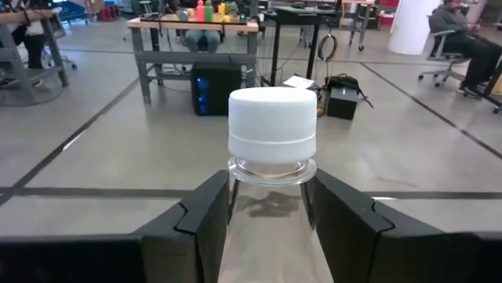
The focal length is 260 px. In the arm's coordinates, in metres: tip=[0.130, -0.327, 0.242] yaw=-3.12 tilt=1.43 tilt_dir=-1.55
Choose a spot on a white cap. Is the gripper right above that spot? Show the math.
White cap: at (271, 125)
Spot straight below the gripper: (274, 182)
Error right in the picture ~ -0.002 m
Error up in the picture ~ 0.001 m
Picture right, in the arm's axes = (cos(yaw), sin(yaw)) = (cos(-3.12), sin(-3.12)) = (-1.000, -0.022)
Picture up, in the arm's axes = (-sin(yaw), cos(yaw)) = (0.022, -1.000)
Move = error right * picture right + error up * picture up = -0.002 * (-1.000, -0.022) + 0.001 * (0.022, -1.000) = (0.002, -0.001) m
Goal = tip + move = (0.130, -0.327) + (0.002, -0.001) = (0.132, -0.328) m
Length of the move = sqrt(0.002**2 + (-0.001)**2) = 0.002 m
Lined up (within 0.02 m)? 0.002 < 0.02, so yes
